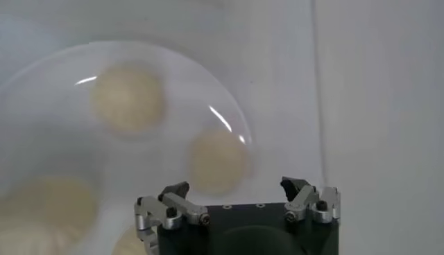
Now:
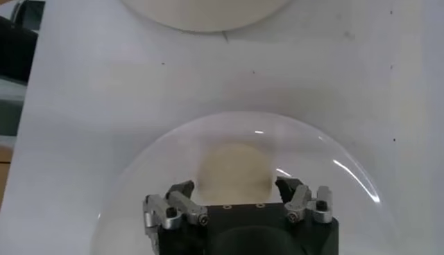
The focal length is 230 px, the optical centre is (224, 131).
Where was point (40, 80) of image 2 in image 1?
out of view
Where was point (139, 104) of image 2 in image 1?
[25, 26]
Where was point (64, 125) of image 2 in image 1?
out of view
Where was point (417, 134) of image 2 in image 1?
[266, 79]
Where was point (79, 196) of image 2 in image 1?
out of view
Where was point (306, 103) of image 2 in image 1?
[191, 49]
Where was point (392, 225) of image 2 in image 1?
[251, 138]
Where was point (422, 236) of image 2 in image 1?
[268, 146]
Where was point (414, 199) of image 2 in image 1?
[264, 122]
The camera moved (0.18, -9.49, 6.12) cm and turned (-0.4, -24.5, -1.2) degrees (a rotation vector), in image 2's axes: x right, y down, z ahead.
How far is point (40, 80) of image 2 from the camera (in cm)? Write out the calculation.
Match in image 1: out of view, so can't triangulate
Estimated depth ≈ 26.8 cm
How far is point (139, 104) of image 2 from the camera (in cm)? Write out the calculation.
Match in image 1: (25, 26)
Lens distortion: small
With the camera's turn undone = (25, 26) rotated by (0.4, 24.5, 1.2) degrees = (158, 44)
Disparity in y = 44 − 104 = -60 px
Pixels from centre = 44 − 131 = -87 px
Depth = (focal length × move down − pixels from centre × move ahead) / disparity = (230 × (-9.49) − (-87) × 6.12) / (-60) = (-2182.7 − (-532.44)) / (-60) = -1650.26 / (-60) = 27.5 cm
